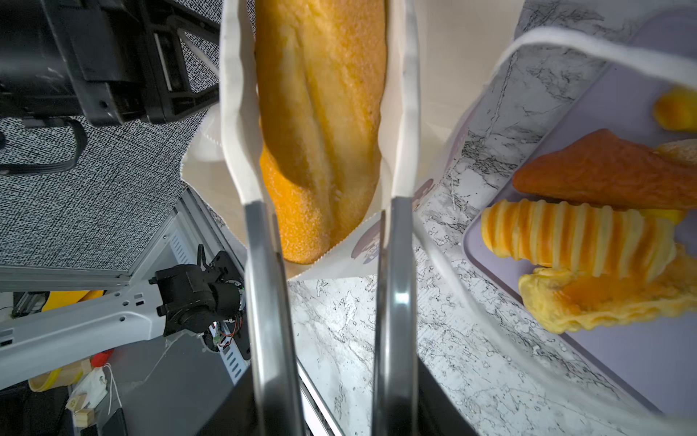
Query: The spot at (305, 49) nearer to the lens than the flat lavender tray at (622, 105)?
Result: yes
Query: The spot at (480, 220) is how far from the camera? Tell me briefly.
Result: 13.1 inches or so.
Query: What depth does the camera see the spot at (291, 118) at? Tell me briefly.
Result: I'd estimate 3.8 inches.
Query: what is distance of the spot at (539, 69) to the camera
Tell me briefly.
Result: About 13.8 inches.
